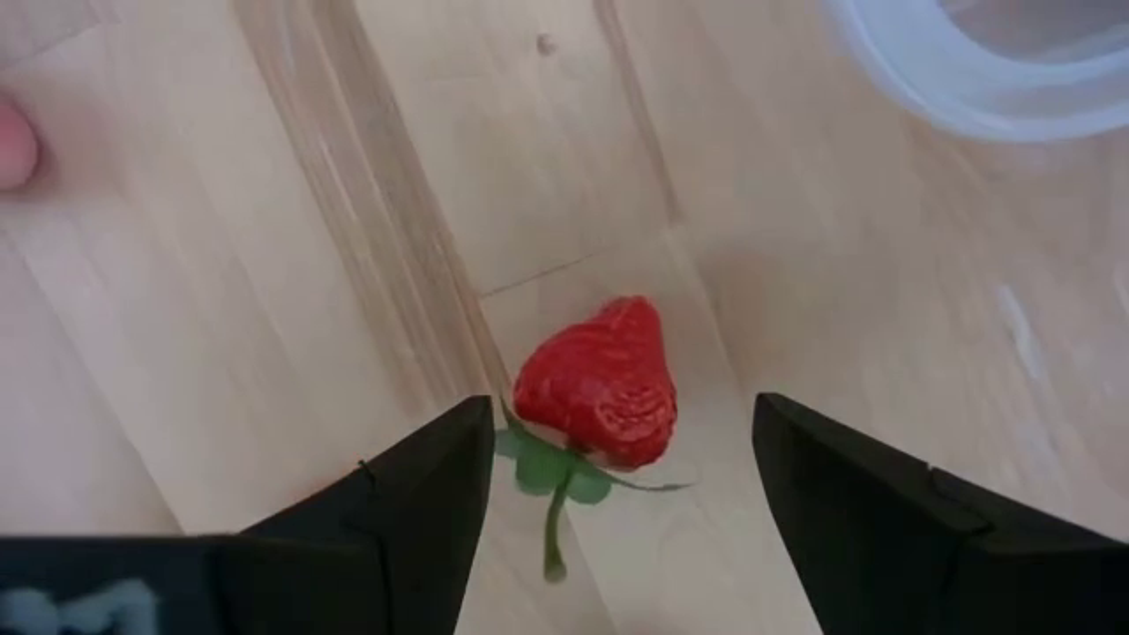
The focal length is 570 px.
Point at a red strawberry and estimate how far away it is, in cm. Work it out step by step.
Position in the image: (593, 390)
Edge pixels: (516, 407), (670, 373)
Apparent size = sqrt((670 - 516)**2 + (407 - 373)**2) = 158 px
True size ~ 2.8 cm
Depth = focal length * true size / apparent size = 570 * 2.8 / 158 = 10.1 cm
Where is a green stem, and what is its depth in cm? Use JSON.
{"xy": [554, 563], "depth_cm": 13.9}
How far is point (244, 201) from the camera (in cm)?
12.1
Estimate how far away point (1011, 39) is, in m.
0.108
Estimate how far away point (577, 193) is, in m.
0.118
